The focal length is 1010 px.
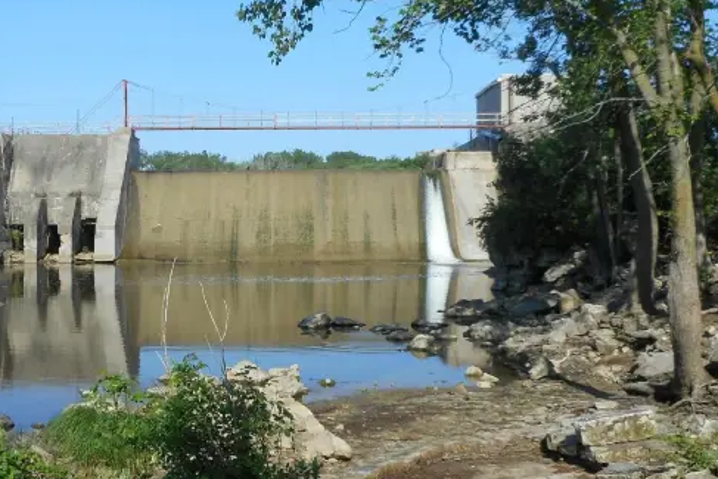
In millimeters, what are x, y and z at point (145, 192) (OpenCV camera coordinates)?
(-7863, -1733, 36572)

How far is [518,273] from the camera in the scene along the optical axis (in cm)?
2657

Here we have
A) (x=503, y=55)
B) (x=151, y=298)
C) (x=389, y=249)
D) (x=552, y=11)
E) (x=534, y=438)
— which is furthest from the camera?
(x=389, y=249)

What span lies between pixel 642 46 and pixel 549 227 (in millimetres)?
14620

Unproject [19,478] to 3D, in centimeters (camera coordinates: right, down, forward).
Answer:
(-210, 148, 612)

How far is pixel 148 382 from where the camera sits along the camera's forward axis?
1358cm

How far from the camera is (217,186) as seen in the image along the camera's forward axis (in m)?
36.8

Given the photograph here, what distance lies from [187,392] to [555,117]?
9.06 m

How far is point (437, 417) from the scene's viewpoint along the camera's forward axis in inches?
413

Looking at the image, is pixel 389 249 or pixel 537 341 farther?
pixel 389 249

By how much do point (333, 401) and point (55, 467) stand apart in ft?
18.4

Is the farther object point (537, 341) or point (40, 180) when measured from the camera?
point (40, 180)

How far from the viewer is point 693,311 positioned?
10.3 meters

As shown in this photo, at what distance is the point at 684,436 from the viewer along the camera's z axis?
7867 mm

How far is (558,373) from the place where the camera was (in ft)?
43.1

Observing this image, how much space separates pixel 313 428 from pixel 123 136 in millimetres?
30373

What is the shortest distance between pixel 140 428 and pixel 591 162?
13.9 m

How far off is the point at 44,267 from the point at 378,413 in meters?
25.5

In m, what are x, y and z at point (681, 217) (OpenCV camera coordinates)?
(3.15, -0.22, 10.24)

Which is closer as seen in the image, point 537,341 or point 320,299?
point 537,341

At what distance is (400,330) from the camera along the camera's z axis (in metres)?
18.6

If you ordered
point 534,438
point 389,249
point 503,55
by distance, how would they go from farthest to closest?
point 389,249
point 503,55
point 534,438

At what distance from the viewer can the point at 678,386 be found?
10.6m
